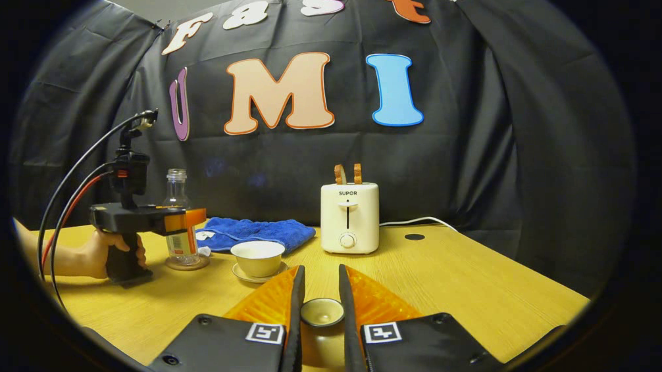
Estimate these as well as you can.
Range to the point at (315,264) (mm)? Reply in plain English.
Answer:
The depth of the point at (315,264) is 394 millimeters.
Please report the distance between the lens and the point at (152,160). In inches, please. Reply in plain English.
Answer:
Looking through the camera, the point at (152,160) is about 28.0 inches away.
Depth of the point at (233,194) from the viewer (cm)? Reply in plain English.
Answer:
In this image, the depth of the point at (233,194) is roughly 70.4 centimeters.
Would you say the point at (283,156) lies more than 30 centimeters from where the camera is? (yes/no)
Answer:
yes
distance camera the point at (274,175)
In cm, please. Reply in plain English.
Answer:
From the lens, the point at (274,175) is about 67.5 centimeters away.
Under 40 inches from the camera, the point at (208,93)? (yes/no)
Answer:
yes
